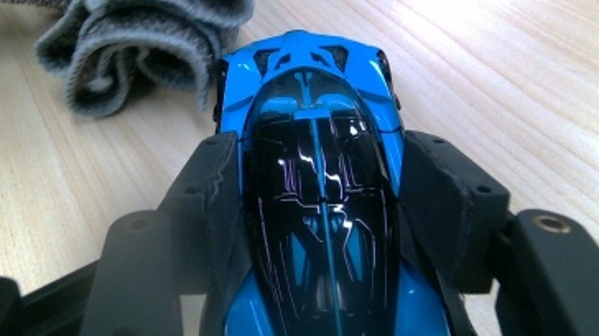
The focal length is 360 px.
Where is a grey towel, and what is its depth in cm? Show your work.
Pixel: (157, 12)
Endpoints: (51, 28), (237, 28)
Apparent size = 237 - 51 = 186 px
True size: about 6.9 cm
Depth = focal length * true size / apparent size = 360 * 6.9 / 186 = 13.4 cm
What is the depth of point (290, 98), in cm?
11.3
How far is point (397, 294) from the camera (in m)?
0.08
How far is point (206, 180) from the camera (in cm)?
7.2
